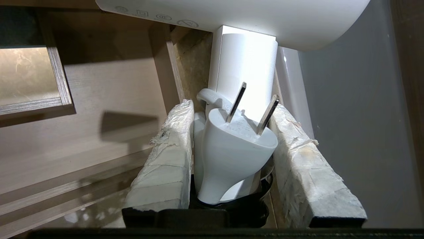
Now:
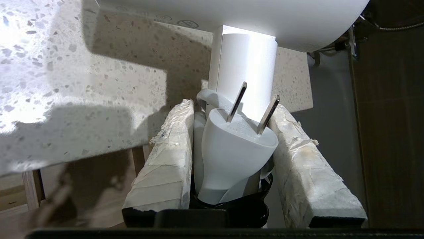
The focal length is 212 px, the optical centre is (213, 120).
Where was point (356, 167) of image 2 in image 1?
[397, 91]
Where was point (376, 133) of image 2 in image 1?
[419, 51]
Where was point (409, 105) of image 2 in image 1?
out of view
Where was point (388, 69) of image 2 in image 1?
out of view
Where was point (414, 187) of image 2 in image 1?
out of view
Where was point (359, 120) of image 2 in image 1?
[397, 40]
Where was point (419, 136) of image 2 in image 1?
out of view
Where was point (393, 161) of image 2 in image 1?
out of view
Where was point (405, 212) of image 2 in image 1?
out of view
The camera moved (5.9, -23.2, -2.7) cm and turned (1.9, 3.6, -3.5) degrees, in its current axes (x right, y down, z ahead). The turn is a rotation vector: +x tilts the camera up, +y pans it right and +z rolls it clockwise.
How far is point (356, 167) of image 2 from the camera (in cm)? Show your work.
Match in image 1: (397, 91)
Lens distortion: small
Without the rotation = (397, 91) rotated by (-1.9, -3.6, 3.5) degrees = (375, 110)
Parallax in y = 110 − 167 = -57 px
Pixels from centre = 110 − 120 = -10 px
Depth = (focal length × move down − pixels from centre × move ahead) ÷ parallax = (212 × (-23.2) − (-10) × (-2.7)) ÷ (-57) = (-4918.4 − 27) ÷ (-57) = -4945.4 ÷ (-57) = 86.8 cm
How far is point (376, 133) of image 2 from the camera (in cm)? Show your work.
Match in image 1: (419, 51)
Lens distortion: too large to triangulate
Depth ≈ 83.5 cm
